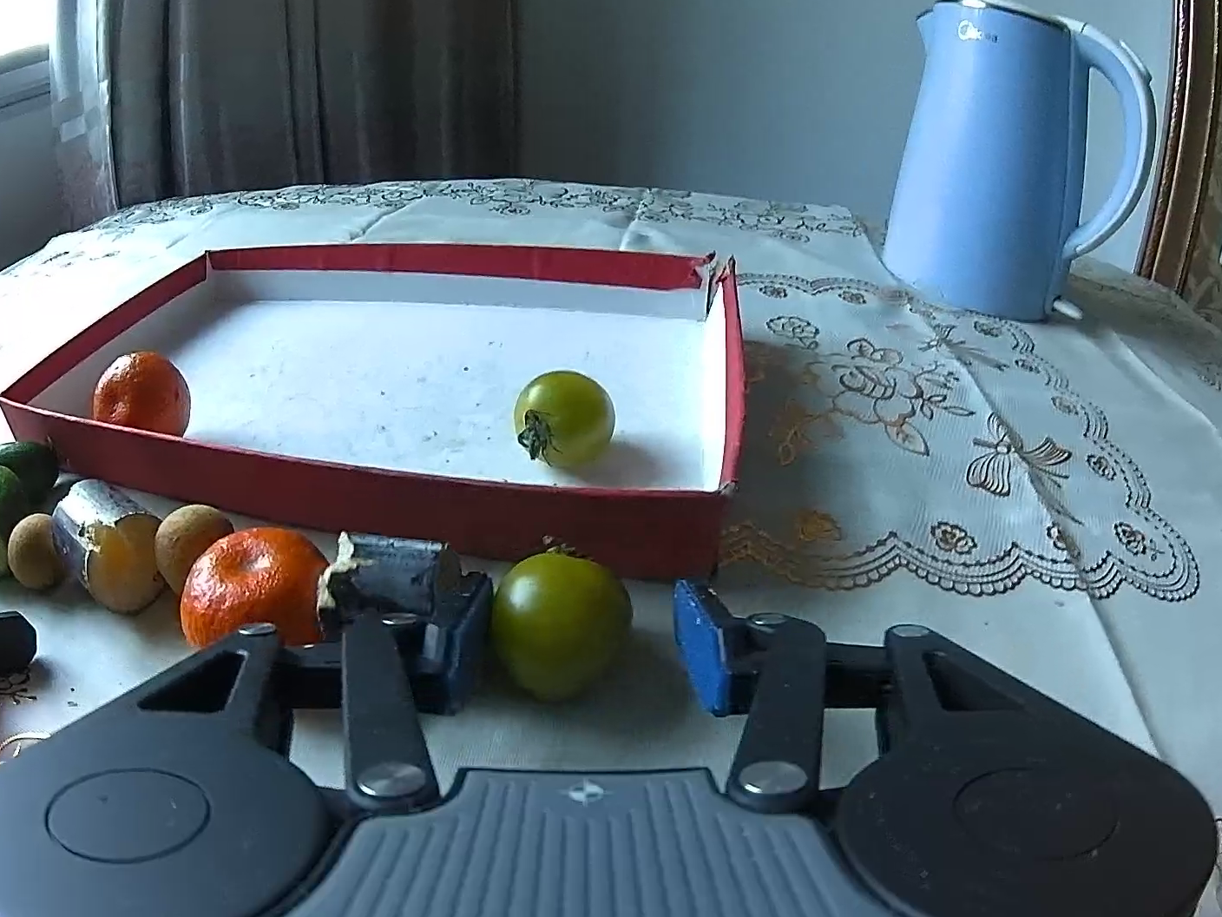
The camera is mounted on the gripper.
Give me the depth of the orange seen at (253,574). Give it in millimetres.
Approximately 144 millimetres
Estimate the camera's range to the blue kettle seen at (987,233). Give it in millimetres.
Approximately 374 millimetres
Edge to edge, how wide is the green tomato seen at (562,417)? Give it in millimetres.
Approximately 34 millimetres
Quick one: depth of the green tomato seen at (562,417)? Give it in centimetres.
Approximately 21.7 centimetres
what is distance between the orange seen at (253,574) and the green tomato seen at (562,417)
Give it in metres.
Approximately 0.112 metres
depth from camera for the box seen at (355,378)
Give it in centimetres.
Approximately 28.5 centimetres
